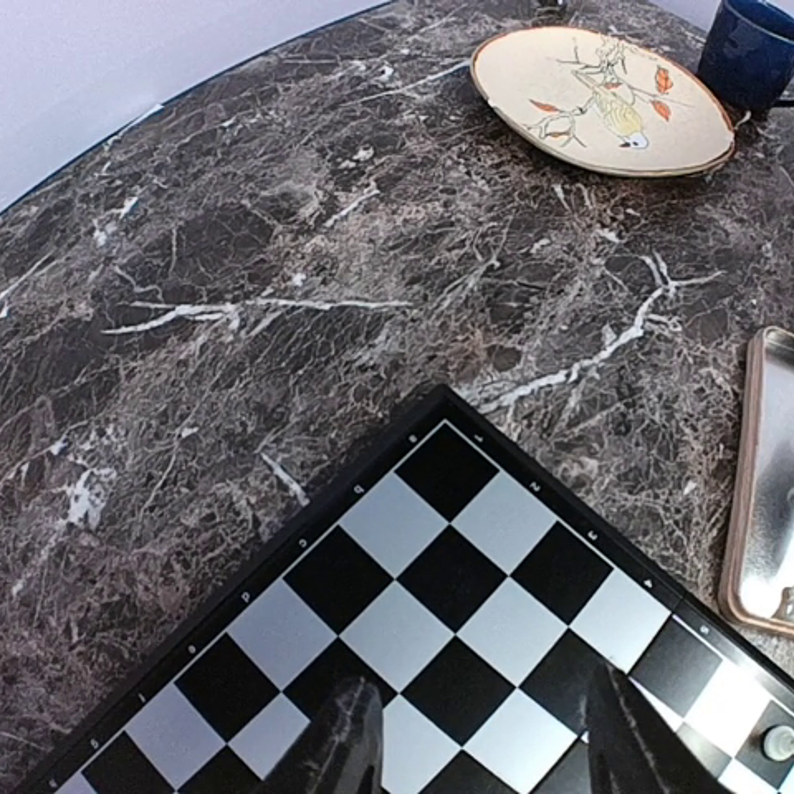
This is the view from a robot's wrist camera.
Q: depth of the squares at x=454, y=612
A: 0.208 meters
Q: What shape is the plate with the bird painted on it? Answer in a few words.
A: Round, with slightly uneven edges
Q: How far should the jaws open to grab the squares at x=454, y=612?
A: 0.030 meters
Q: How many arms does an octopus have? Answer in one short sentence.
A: An octopus has eight arms.
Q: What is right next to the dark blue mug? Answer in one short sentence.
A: A cream plate with a painted design is next to the mug.
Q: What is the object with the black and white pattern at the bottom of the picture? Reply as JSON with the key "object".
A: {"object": "chessboard"}
